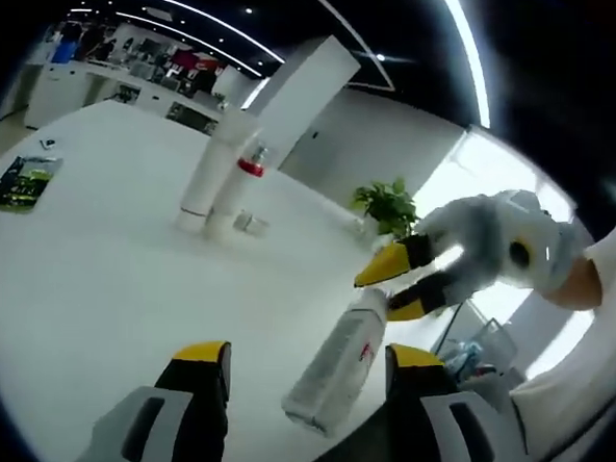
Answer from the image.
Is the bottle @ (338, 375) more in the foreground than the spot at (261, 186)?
yep

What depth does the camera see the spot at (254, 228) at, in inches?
Estimated at 16.2 in.

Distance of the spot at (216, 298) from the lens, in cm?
The spot at (216, 298) sits about 23.4 cm away.

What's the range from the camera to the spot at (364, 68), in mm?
Roughly 2638 mm from the viewpoint.

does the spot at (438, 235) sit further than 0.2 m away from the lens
nope

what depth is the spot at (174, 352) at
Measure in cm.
I'd estimate 14.5 cm.

